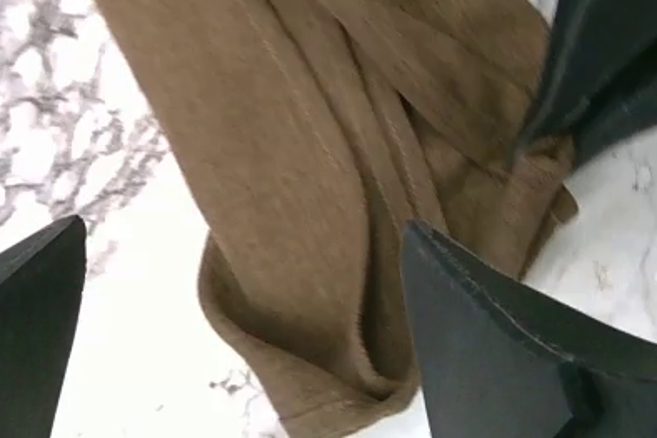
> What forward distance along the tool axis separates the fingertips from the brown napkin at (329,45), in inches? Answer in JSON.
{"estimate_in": 4.0}
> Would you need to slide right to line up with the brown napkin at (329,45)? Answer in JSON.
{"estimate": true}
